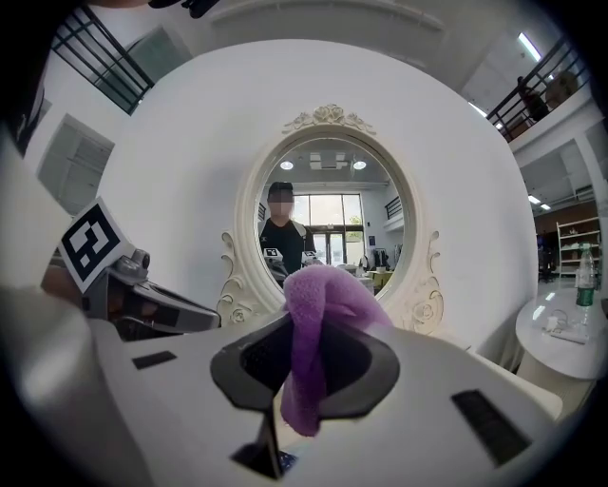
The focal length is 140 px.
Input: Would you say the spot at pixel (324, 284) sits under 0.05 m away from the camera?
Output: No
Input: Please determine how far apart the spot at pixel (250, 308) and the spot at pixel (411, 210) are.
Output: 0.509 m
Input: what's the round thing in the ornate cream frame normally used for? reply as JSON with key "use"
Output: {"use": "seeing your own reflection"}
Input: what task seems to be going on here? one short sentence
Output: Someone seems to be using a gripper with a purple cloth to wipe a mirror.
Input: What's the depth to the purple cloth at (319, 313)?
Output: 0.087 m
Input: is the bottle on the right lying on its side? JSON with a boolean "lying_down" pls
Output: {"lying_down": false}
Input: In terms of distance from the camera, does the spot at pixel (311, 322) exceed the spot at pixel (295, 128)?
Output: No
